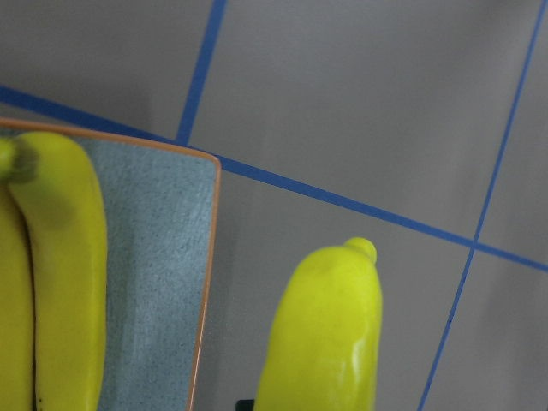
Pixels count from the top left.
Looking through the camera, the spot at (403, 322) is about 47.2 centimetres away.
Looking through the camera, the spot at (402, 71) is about 39.8 centimetres away.
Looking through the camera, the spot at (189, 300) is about 26.5 centimetres away.
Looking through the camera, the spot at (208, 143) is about 31.2 centimetres away.
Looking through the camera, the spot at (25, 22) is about 24.0 centimetres away.
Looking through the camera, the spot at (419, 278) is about 47.1 centimetres away.
